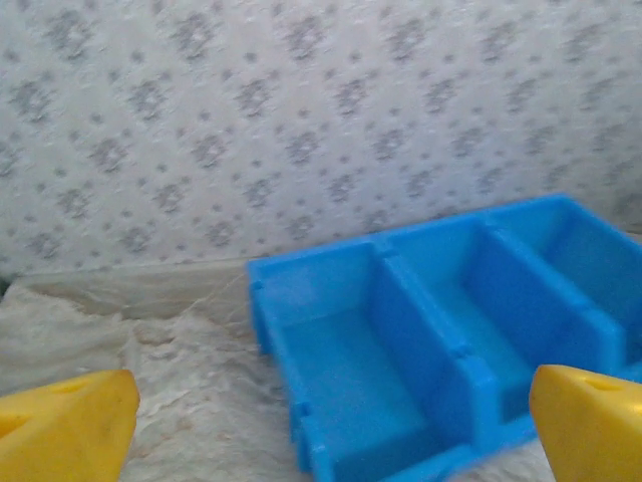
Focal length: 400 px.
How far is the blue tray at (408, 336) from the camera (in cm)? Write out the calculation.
Physical size ≈ 25.5 cm
Edge pixels: (433, 221), (485, 456)
Size in pixels = √((485 − 433)² + (456 − 221)²) = 241 px
Distance from the camera = focal length × physical size / size in pixels = 400 × 25.5 / 241 = 42.3 cm
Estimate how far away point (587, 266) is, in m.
0.530
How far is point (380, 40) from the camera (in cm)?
44.1
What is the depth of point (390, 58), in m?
0.455
